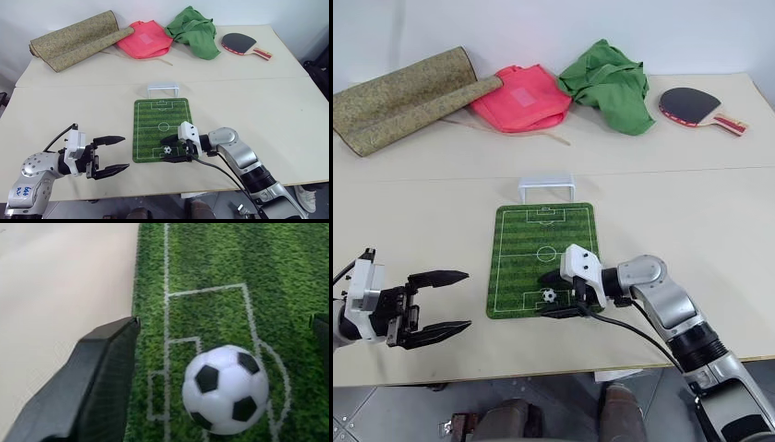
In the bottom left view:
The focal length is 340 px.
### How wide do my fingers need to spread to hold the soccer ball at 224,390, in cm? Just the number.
2.4

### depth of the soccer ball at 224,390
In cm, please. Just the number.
8.6

